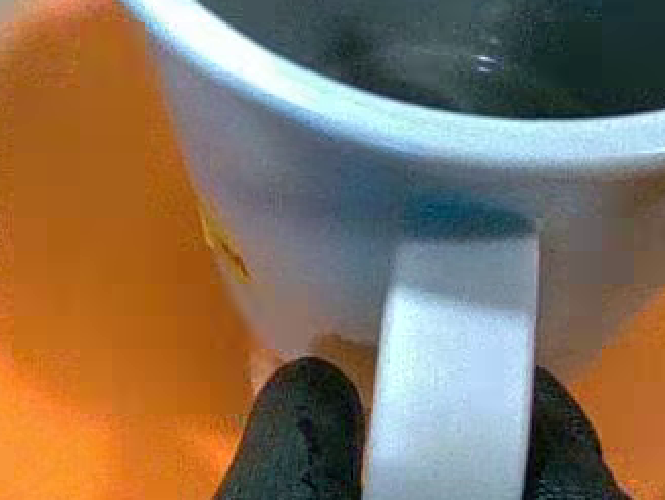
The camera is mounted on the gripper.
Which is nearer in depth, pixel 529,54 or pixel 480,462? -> Pixel 480,462 is closest.
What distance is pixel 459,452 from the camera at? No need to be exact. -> 66mm or so.
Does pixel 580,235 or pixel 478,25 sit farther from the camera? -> pixel 478,25
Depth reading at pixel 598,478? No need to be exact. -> 68mm, roughly.
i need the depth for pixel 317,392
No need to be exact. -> Roughly 82mm from the viewpoint.
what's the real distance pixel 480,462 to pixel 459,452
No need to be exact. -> 2mm or so.
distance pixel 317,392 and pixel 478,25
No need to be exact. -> My estimate is 89mm.
